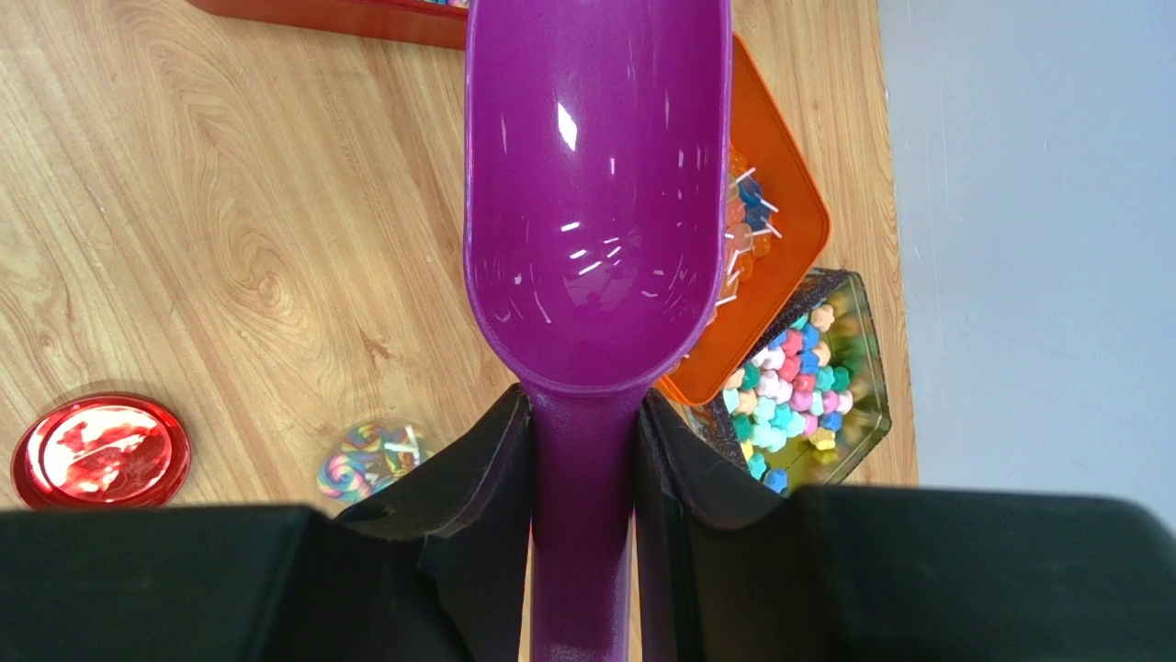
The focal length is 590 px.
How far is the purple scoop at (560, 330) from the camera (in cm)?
11.4
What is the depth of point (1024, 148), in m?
0.470
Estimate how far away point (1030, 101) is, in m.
0.454
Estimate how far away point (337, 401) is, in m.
0.334
